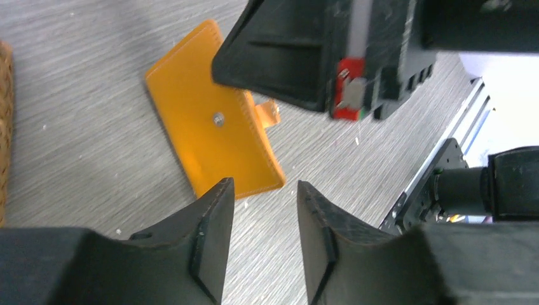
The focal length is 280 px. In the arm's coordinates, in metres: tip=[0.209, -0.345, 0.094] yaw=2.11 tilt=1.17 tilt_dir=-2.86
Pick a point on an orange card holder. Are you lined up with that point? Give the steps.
Orange card holder: pixel (216, 123)
Going straight down, the gripper lands at: (243, 190)
Error right in the image ≈ -0.019 m
Error up in the image ≈ 0.040 m
Image right, in the arm's axes = (cos(yaw), sin(yaw)) = (cos(2.11), sin(2.11)) = (-0.513, 0.858)
Image up, in the arm's axes = (-sin(yaw), cos(yaw)) = (-0.858, -0.513)
Move = error right · image right + error up · image up = -0.019 · (-0.513, 0.858) + 0.040 · (-0.858, -0.513) = (-0.025, -0.037) m
Target = tip + move = (0.209, -0.345) + (-0.025, -0.037) = (0.184, -0.382) m
Length of the move = √((-0.025)² + (-0.037)²) = 0.045 m
Lined up (within 0.02 m)? 0.045 ≥ 0.02, so no
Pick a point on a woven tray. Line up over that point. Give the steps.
Woven tray: pixel (6, 147)
Going straight down, the gripper lands at: (243, 190)
Error right in the image ≈ -0.120 m
Error up in the image ≈ 0.019 m
Image right, in the arm's axes = (cos(yaw), sin(yaw)) = (cos(2.11), sin(2.11)) = (-0.513, 0.858)
Image up, in the arm's axes = (-sin(yaw), cos(yaw)) = (-0.858, -0.513)
Move = error right · image right + error up · image up = -0.120 · (-0.513, 0.858) + 0.019 · (-0.858, -0.513) = (0.045, -0.113) m
Target = tip + move = (0.209, -0.345) + (0.045, -0.113) = (0.254, -0.458) m
Length of the move = √(0.045² + (-0.113)²) = 0.122 m
Lined up before the move (within 0.02 m)? 0.122 ≥ 0.02, so no
